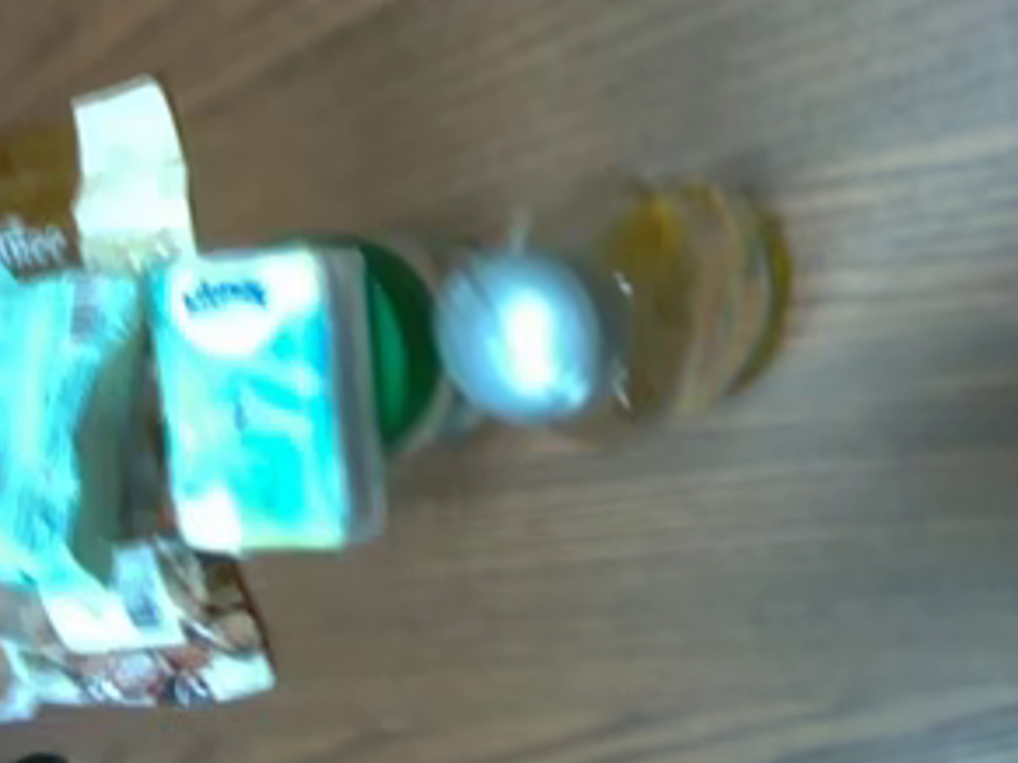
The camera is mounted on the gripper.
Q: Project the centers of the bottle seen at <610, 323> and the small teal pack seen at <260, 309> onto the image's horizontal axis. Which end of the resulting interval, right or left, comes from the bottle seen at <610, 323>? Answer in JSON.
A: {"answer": "right"}
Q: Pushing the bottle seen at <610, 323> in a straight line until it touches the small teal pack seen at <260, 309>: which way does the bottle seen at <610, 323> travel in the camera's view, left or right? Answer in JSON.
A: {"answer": "left"}
